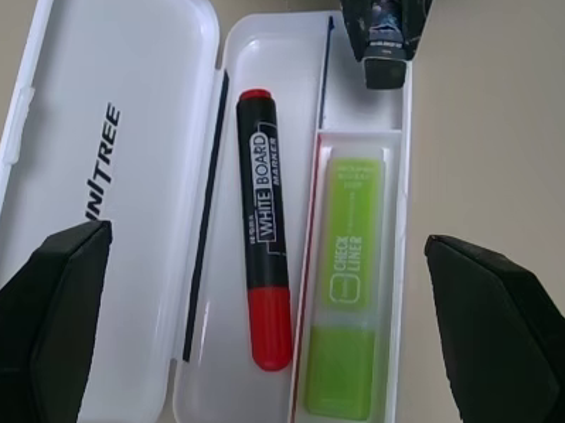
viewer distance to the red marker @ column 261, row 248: 23.4 cm
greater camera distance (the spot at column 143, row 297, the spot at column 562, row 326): The spot at column 143, row 297
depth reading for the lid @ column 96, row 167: 21.5 cm
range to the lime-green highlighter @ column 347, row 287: 22.6 cm
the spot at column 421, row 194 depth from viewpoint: 24.6 cm
